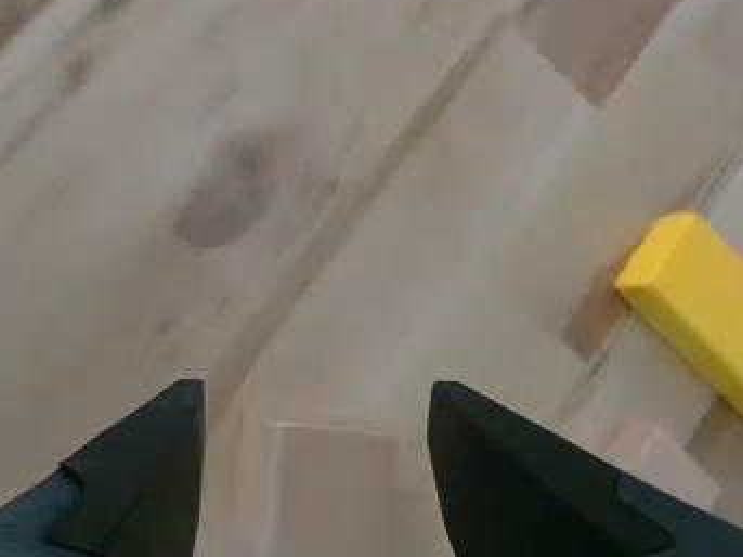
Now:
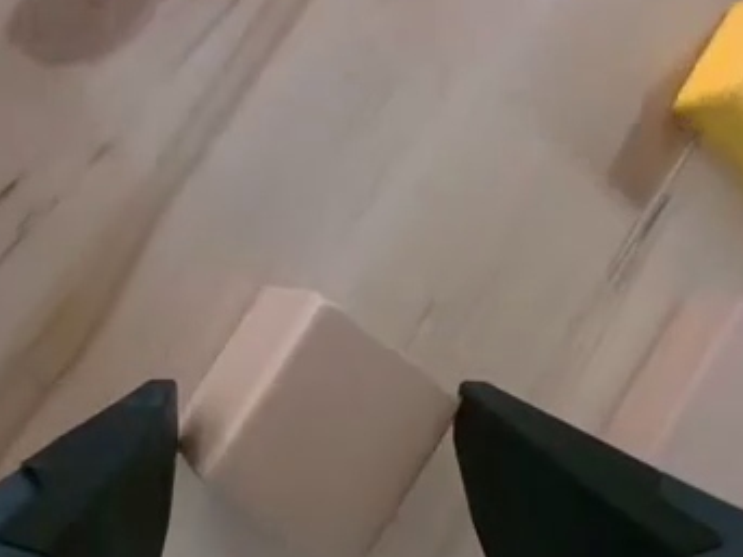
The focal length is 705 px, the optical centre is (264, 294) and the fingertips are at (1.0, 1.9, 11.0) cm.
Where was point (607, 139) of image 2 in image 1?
[562, 311]
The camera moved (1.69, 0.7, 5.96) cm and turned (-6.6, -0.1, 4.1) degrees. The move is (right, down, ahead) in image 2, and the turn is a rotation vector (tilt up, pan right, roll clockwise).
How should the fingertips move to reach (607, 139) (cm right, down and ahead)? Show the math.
Same point in image 1: (562, 311)
Lens distortion: small
Corrected for the turn = (562, 311) rotated by (6.6, 0.1, -4.1) degrees = (563, 208)
Shift in y = 208 - 139 = 69 px
Pixels from centre = 208 - 294 = -86 px
Depth = (focal length * move down - pixels from centre * move ahead) / shift = (705 * 0.7 - (-86) * 5.96) / 69 = (493.5 - (-512.56)) / 69 = 1006.06 / 69 = 14.6 cm
Right of the camera = (x - centre x) * depth / focal length = (607 - 264) * 14.6 / 705 = 7.1 cm
Down from the camera = (y - centre y) * depth / focal length = (139 - 294) * 14.6 / 705 = -3.2 cm
From the fingertips = (right, down, depth) - fingertips = (7.1, -3.2, 14.6) - (1.0, 1.9, 11.0) = (6.1, -5.1, 3.6) cm
Between the fingers? no
